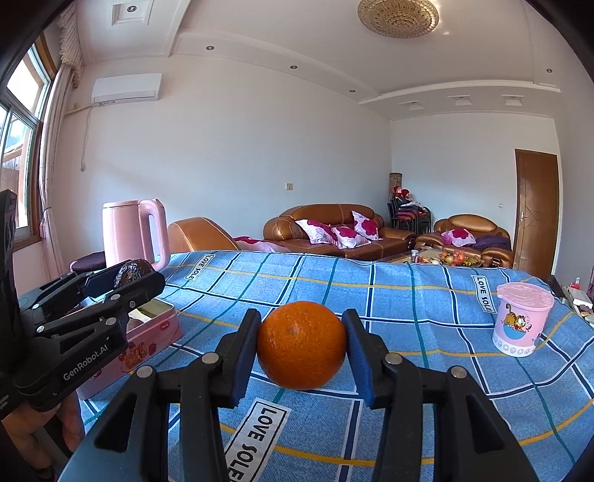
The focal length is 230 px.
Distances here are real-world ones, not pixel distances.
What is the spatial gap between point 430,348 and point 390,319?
0.09 m

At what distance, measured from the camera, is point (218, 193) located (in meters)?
2.35

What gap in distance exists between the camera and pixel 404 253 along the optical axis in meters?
2.98

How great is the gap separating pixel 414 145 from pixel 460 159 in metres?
1.00

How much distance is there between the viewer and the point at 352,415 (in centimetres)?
16.8

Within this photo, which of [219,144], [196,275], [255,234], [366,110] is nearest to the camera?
[196,275]

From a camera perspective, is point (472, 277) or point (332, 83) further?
point (332, 83)

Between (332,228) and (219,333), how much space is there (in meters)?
2.45

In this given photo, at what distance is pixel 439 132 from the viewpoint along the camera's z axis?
10.613 ft

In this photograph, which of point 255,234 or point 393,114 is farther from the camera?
point 393,114

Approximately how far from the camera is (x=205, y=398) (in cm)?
5.5

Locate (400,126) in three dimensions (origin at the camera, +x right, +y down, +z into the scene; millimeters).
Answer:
(2082, -2650, 3830)

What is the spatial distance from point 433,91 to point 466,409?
4.04 m

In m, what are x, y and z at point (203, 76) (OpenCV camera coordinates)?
(-1.128, -2.104, 1.876)

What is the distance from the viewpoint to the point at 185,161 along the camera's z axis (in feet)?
6.75

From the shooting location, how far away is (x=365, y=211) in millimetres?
3393

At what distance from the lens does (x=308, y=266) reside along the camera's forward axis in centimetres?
46.6

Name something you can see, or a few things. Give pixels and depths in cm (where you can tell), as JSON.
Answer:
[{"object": "open pink tin box", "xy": [148, 333], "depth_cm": 23.4}, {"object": "pink lidded cup", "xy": [520, 318]}, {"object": "brown fruit", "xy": [132, 274], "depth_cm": 14.4}, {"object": "orange", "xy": [302, 345], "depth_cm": 9.4}]
